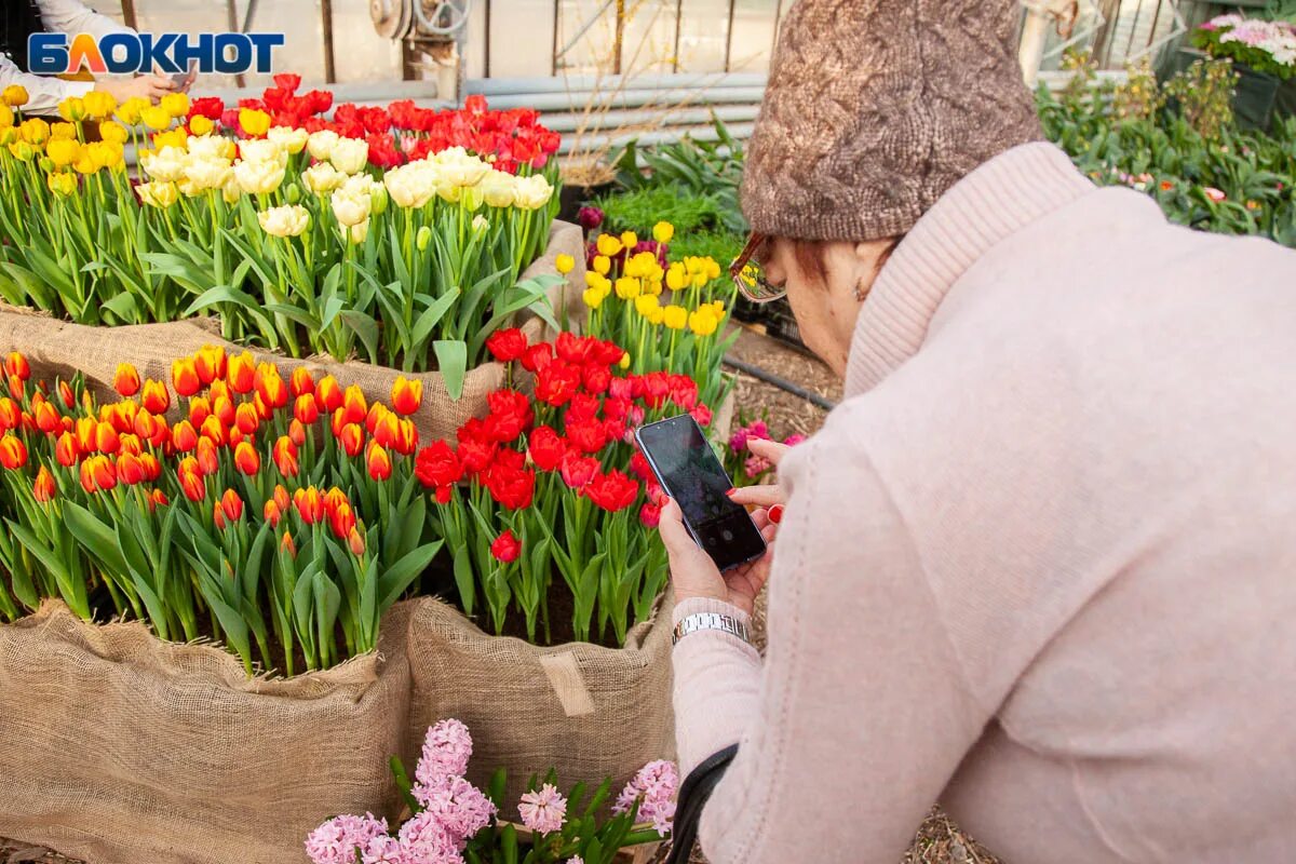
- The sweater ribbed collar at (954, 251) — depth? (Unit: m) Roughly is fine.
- About 1.1 m.
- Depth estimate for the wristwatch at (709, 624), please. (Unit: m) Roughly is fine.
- About 1.3 m.
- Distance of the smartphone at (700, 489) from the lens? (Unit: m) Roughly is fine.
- About 1.5 m.
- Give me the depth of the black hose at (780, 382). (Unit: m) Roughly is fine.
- About 3.0 m.
